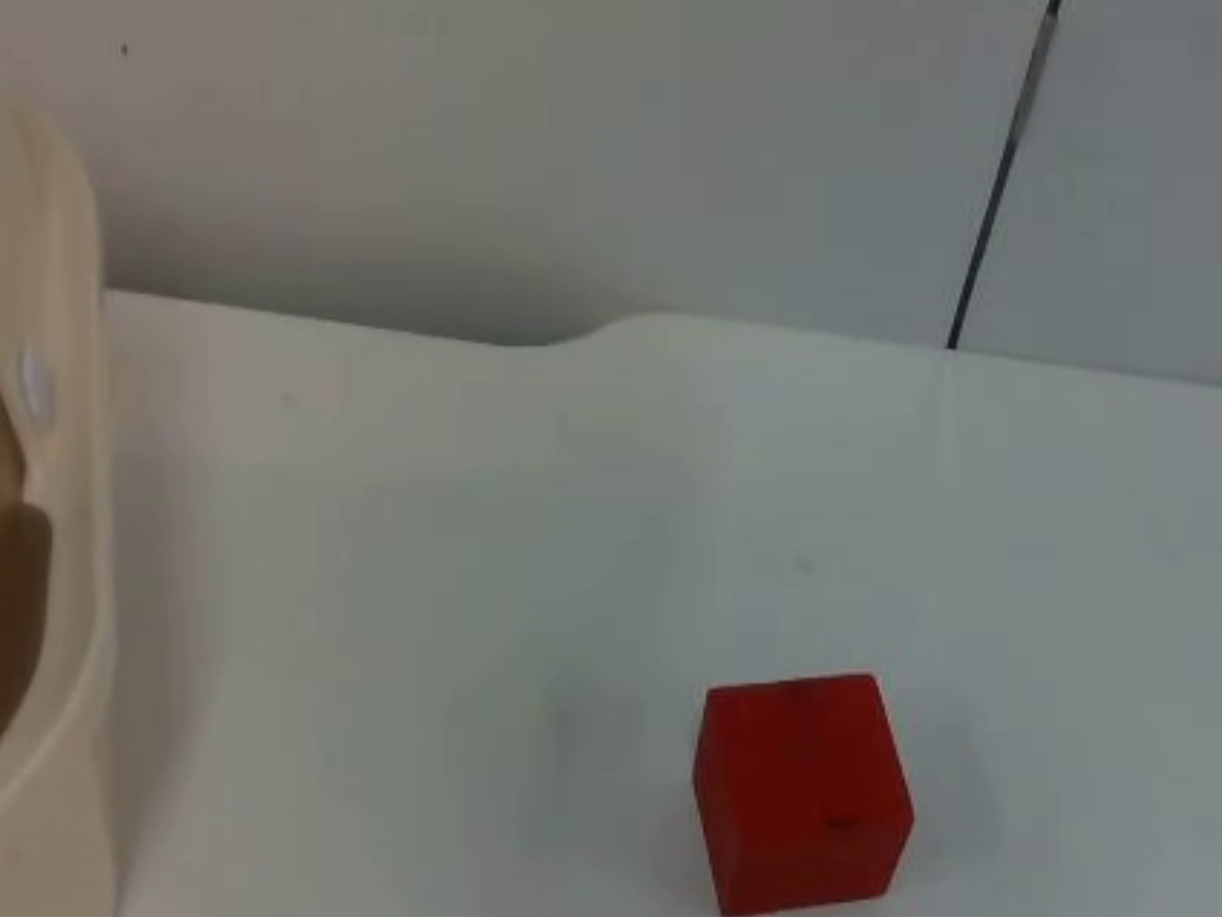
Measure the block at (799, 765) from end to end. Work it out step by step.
True size ~ 6.7 cm
Opposite edges: (787, 682), (820, 908)
Size in pixels = sqrt((820 - 787)**2 + (908 - 682)**2) = 228 px
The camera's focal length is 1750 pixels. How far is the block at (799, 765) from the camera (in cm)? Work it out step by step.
Depth = focal length * true size / size in pixels = 1750 * 6.7 / 228 = 51.4 cm
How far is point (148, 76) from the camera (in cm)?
57.5
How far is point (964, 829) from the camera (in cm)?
53.6
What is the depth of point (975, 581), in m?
0.596
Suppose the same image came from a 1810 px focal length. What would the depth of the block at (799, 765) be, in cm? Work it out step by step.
Depth = focal length * true size / size in pixels = 1810 * 6.7 / 228 = 53.2 cm
